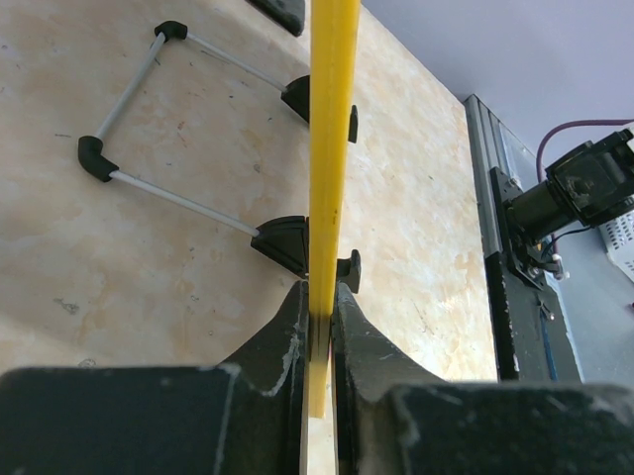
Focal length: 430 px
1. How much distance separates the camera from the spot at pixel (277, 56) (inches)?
The spot at pixel (277, 56) sits about 15.3 in away.
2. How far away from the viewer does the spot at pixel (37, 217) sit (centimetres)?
18.7 cm or so.
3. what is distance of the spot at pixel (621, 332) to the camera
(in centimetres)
Estimated at 62.5 cm.
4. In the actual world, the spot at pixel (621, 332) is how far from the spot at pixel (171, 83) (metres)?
Estimated: 0.692 m.
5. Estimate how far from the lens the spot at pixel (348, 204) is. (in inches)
I'd say 13.6 in.
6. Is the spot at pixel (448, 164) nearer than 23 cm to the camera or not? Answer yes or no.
No.
